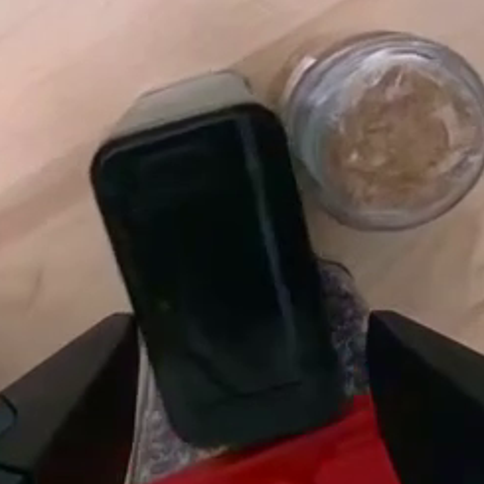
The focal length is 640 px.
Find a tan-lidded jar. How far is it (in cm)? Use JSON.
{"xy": [384, 99], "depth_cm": 12.0}
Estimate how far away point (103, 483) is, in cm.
8.9
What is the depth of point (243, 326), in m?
0.104
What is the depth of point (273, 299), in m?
0.103
